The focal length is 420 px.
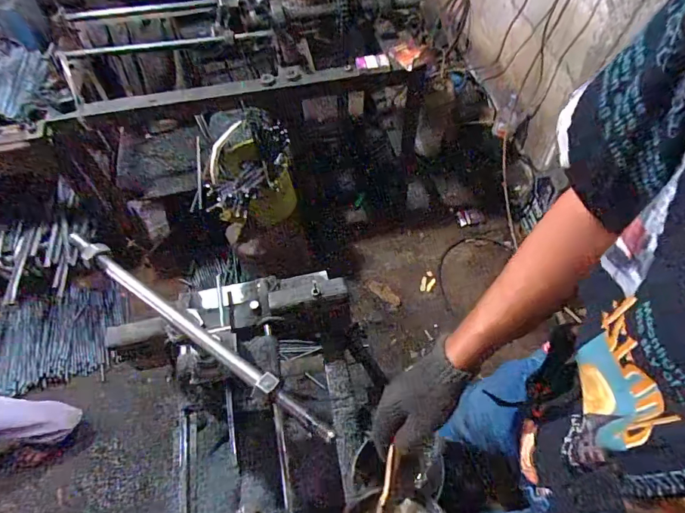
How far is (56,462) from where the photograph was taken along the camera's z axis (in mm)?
1212

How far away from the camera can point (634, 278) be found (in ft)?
0.95

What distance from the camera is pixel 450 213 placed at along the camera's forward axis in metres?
1.74

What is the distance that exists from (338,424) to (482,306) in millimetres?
369

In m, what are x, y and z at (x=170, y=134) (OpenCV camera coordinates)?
(-0.559, -0.396, 1.379)

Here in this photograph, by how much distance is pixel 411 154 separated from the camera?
1.73m

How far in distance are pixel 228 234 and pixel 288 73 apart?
624 millimetres

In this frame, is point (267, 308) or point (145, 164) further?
point (145, 164)

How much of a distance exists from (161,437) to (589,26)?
6.075ft

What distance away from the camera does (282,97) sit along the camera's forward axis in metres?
1.20

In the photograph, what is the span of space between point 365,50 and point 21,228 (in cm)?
129.9

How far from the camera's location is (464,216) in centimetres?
172.5

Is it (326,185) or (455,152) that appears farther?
(455,152)

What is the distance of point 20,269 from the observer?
146.3 cm

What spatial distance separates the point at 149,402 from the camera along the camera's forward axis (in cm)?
134.3

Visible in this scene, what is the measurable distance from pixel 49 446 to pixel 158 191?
32.63 inches

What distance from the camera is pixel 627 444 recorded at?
0.26 m

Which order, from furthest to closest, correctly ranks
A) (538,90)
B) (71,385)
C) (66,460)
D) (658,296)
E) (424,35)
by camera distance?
(424,35) → (538,90) → (71,385) → (66,460) → (658,296)

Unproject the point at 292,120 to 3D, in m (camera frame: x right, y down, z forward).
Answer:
(-0.154, -0.421, 1.311)

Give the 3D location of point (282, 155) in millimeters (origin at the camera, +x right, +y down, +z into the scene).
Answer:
(-179, -299, 1259)

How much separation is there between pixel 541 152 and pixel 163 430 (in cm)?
166.4

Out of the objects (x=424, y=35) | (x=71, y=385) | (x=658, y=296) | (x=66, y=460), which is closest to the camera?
(x=658, y=296)

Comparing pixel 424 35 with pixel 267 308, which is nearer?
pixel 267 308
